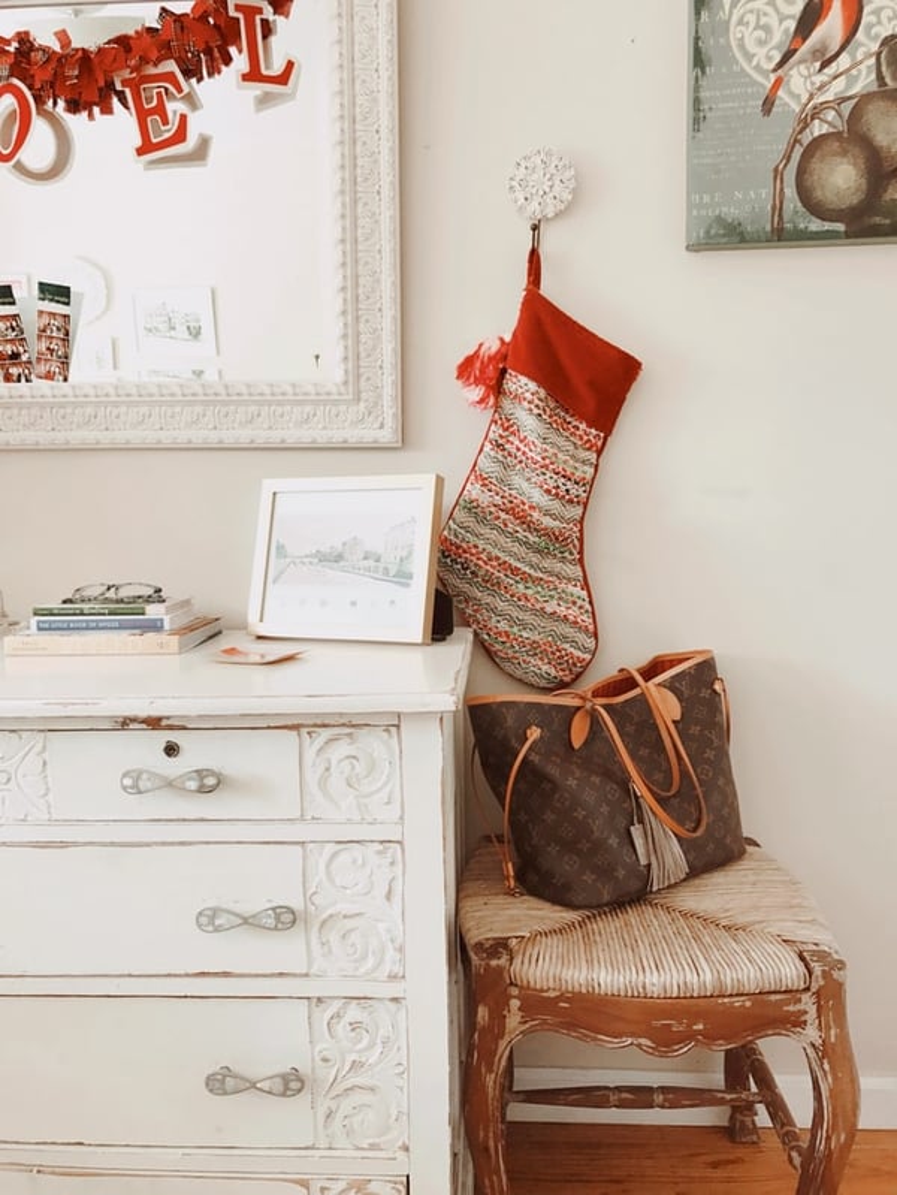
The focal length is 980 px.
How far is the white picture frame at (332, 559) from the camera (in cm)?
155.5
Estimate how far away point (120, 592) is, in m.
1.70
